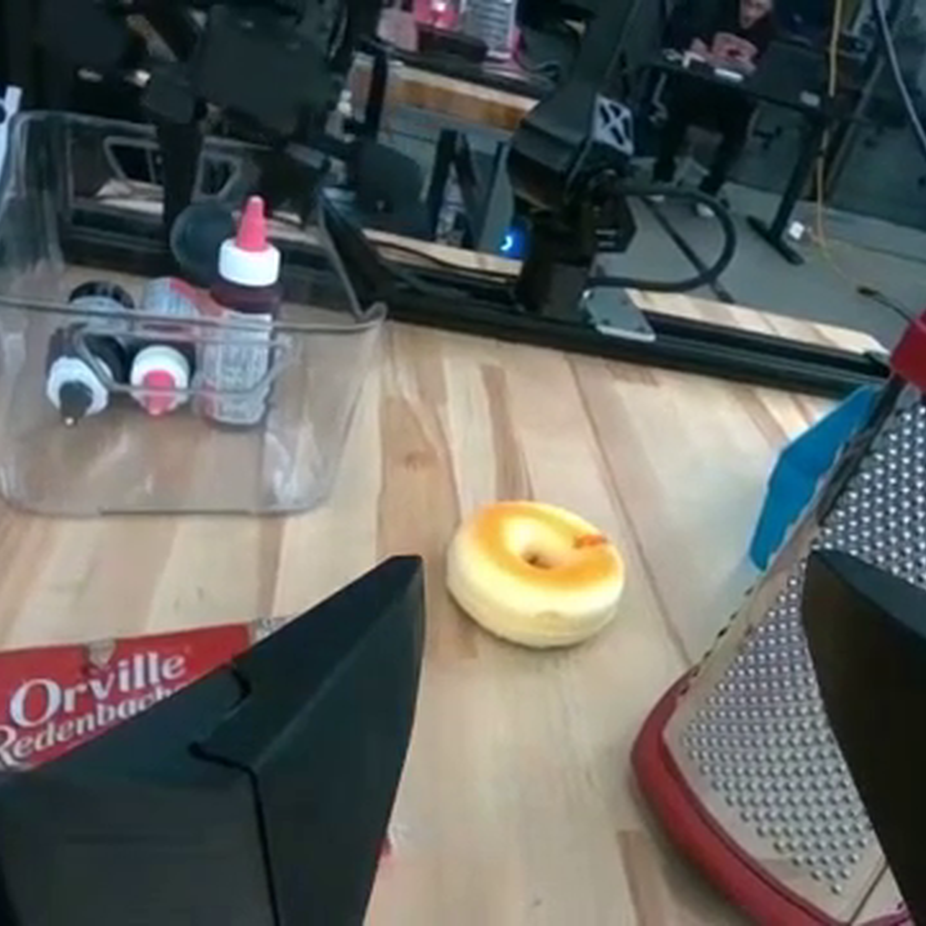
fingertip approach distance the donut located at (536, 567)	24.1 cm.
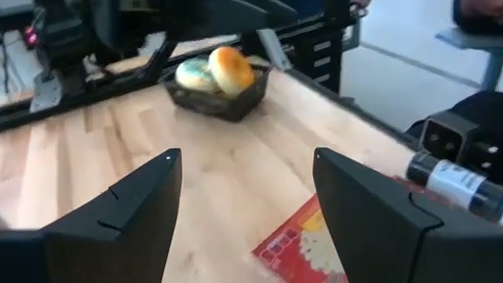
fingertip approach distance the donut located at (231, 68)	36.9 cm.
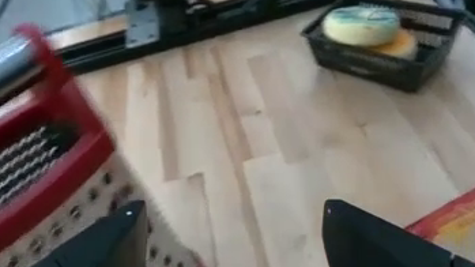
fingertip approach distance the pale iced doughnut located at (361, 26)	39.7 cm.
